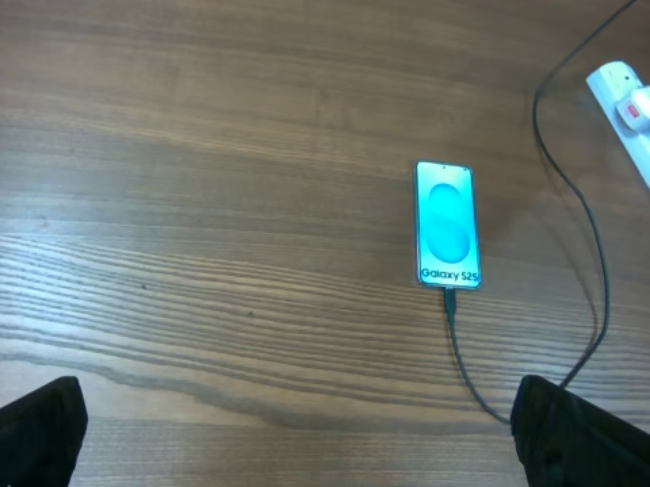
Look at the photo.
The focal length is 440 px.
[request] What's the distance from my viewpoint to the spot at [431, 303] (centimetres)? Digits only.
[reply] 46.6
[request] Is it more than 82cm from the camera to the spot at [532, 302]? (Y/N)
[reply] N
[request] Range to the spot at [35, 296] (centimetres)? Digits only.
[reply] 38.1
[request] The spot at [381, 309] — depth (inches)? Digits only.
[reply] 17.8
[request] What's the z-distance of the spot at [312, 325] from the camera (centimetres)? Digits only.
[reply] 43.1
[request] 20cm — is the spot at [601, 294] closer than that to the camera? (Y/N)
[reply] N
